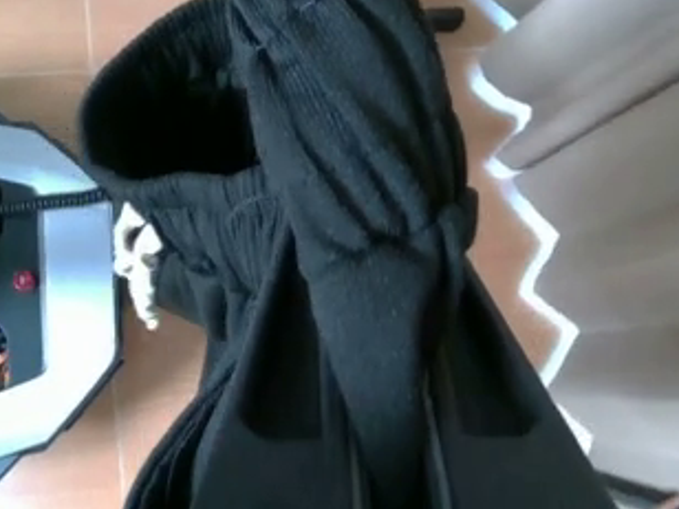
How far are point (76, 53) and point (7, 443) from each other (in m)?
0.702

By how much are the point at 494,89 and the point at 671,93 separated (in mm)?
553

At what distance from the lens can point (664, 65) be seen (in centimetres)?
91.0

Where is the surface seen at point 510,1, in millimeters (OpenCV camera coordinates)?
(338, -503, 1412)

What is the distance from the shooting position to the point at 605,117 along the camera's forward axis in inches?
41.96

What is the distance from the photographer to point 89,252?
1.000 meters

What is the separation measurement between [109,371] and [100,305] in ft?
0.312

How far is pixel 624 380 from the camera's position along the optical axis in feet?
3.739

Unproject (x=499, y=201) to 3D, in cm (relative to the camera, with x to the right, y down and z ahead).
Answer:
(31.6, -10.4, 141.9)

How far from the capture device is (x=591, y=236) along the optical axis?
4.140ft

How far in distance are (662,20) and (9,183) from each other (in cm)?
94.1

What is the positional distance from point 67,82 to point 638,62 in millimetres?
946

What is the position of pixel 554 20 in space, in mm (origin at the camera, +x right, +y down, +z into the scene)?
(361, -392, 1199)

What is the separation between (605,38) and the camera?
1.132 m

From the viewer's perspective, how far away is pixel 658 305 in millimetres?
1083

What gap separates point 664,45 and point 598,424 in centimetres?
65.3

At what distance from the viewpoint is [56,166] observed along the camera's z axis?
99.0 centimetres

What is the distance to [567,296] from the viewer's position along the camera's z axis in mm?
1304
